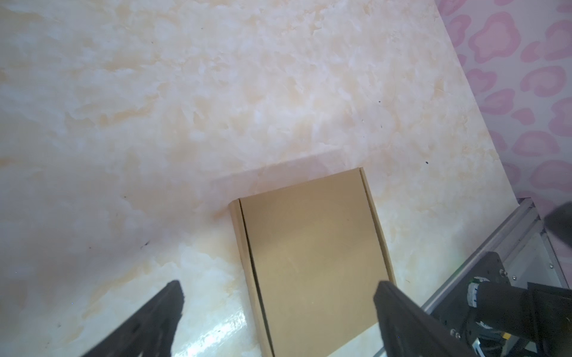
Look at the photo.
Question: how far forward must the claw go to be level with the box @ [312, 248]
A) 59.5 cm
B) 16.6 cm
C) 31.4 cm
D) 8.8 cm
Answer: D) 8.8 cm

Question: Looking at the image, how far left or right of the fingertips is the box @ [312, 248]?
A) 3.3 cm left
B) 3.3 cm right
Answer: B) 3.3 cm right

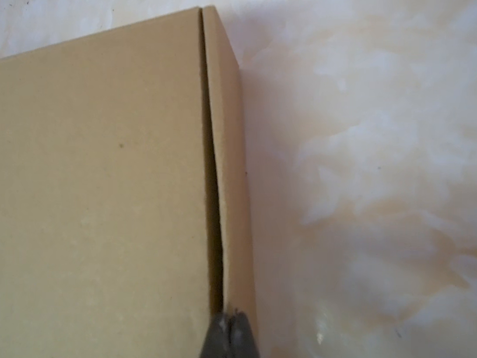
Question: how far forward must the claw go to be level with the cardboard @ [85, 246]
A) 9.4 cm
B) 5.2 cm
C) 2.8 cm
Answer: C) 2.8 cm

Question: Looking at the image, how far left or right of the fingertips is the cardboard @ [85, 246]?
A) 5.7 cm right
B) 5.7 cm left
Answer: B) 5.7 cm left

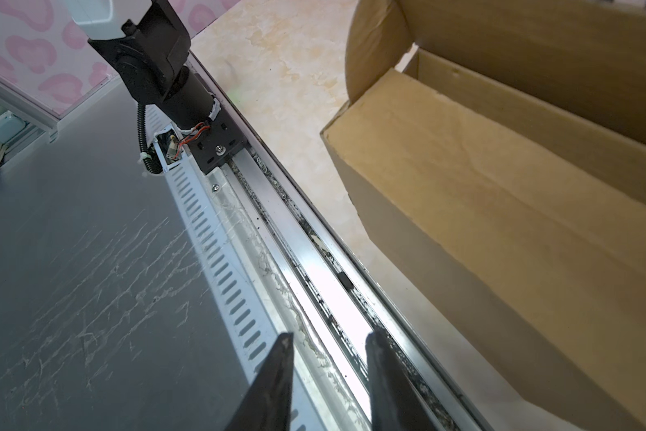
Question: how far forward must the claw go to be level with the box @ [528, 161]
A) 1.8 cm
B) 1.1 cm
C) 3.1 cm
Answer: C) 3.1 cm

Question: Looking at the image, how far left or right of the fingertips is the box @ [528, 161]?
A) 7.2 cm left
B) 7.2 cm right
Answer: B) 7.2 cm right

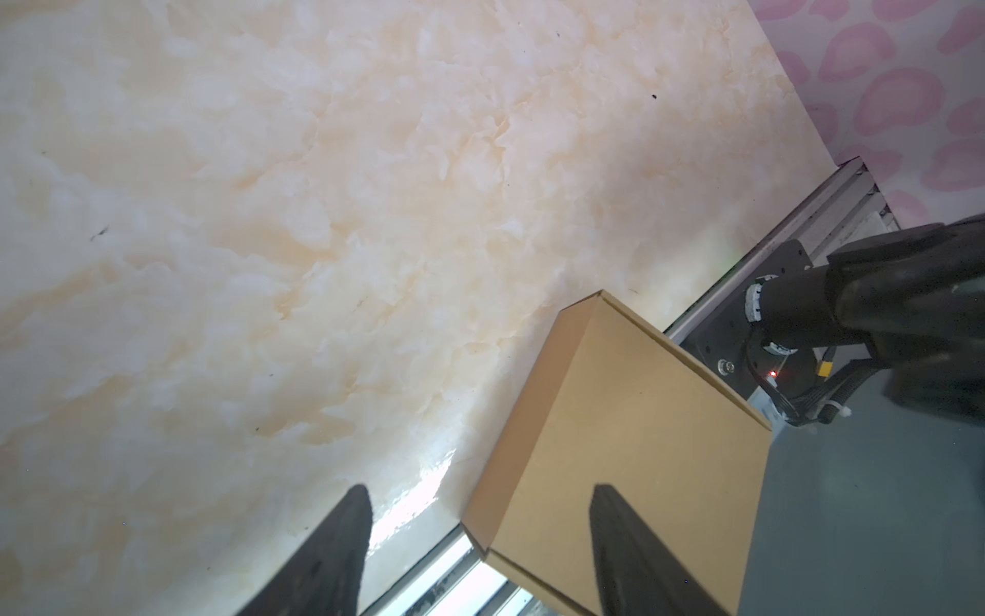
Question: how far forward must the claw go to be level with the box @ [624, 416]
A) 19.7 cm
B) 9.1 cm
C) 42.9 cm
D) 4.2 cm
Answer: B) 9.1 cm

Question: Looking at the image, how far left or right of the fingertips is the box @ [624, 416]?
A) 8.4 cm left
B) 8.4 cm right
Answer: B) 8.4 cm right

